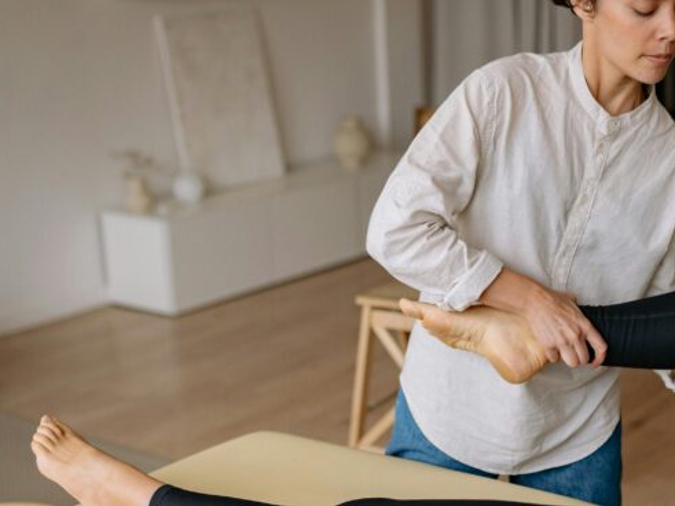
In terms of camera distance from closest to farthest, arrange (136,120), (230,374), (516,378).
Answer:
1. (516,378)
2. (230,374)
3. (136,120)

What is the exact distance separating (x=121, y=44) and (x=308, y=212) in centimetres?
91

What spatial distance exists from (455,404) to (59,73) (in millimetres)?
2975

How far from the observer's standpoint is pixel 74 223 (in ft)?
15.0

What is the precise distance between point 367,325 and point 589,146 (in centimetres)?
136

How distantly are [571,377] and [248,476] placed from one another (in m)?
0.47

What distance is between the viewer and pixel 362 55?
562cm

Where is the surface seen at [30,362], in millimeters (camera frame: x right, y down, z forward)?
(-940, 341, 4078)

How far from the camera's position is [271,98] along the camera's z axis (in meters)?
5.14

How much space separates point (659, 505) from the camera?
9.23 feet

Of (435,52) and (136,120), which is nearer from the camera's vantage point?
(136,120)

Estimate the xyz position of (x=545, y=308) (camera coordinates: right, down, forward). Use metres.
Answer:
(0.26, 0.07, 1.62)

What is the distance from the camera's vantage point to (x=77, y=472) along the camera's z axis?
1696 mm

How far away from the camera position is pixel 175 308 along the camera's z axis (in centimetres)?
447

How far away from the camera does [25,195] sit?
14.4 feet

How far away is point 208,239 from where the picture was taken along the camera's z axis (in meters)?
4.56

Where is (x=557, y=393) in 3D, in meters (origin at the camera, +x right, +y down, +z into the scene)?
(0.30, 0.19, 1.76)

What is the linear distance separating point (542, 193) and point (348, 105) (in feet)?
12.9

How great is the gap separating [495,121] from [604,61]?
16cm

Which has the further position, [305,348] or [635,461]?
[305,348]

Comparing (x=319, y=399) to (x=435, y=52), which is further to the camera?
(x=435, y=52)

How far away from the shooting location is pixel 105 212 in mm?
4586

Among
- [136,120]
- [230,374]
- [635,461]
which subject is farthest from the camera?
[136,120]
